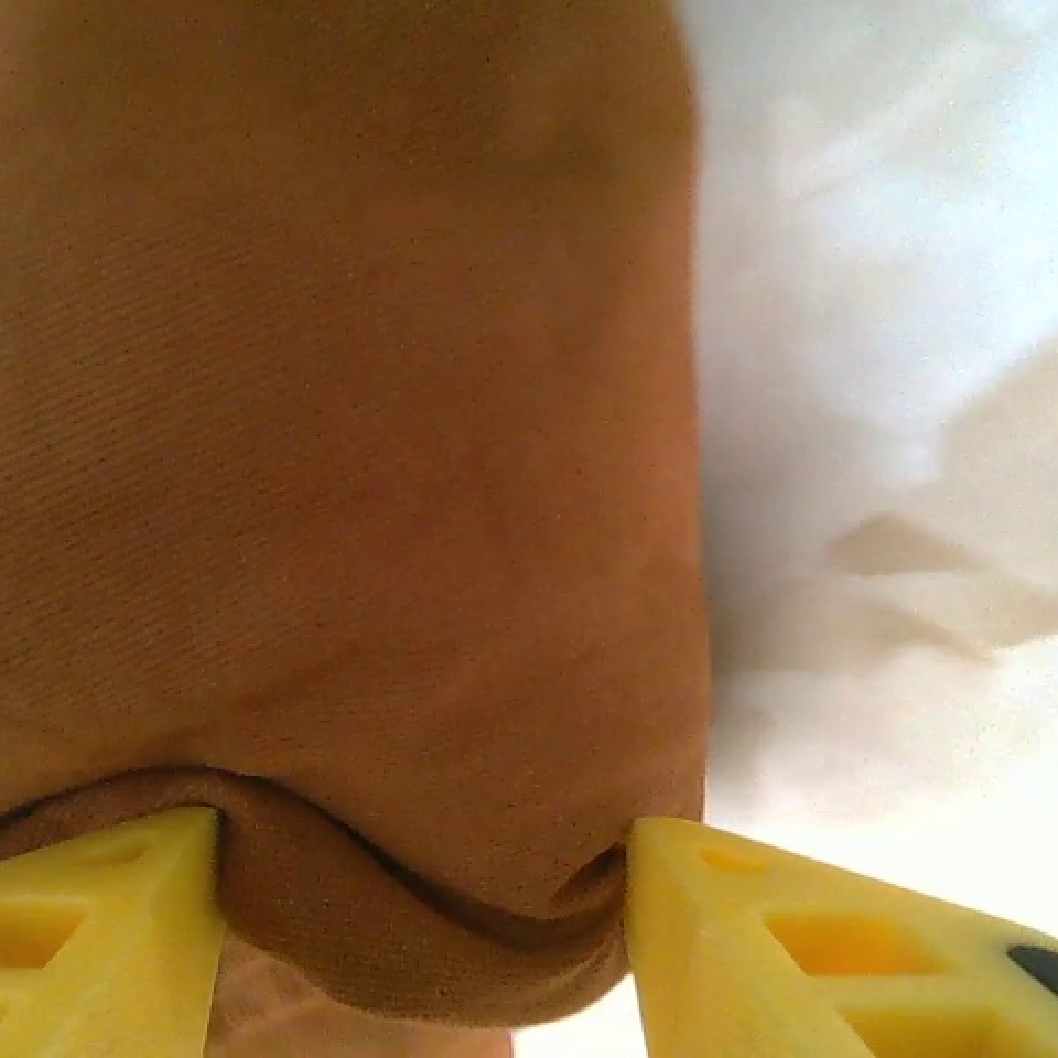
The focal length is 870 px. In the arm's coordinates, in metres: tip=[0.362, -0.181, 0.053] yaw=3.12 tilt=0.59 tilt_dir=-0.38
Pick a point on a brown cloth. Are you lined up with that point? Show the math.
Brown cloth: pixel (212, 417)
Spot straight below the gripper: (429, 852)
Gap right in the image ≈ -0.011 m
Gap up in the image ≈ 0.049 m
Image right, in the arm's axes = (cos(yaw), sin(yaw)) = (cos(3.12), sin(3.12)) = (-1.000, 0.022)
Image up, in the arm's axes = (-sin(yaw), cos(yaw)) = (-0.022, -1.000)
Move = gap right × image right + gap up × image up = -0.011 × (-1.000, 0.022) + 0.049 × (-0.022, -1.000) = (0.010, -0.049) m
New position = tip + move = (0.362, -0.181) + (0.010, -0.049) = (0.372, -0.230) m
Length of the move = √(0.010² + (-0.049)²) = 0.050 m
Lined up (within 0.02 m)? 0.050 ≥ 0.02, so no
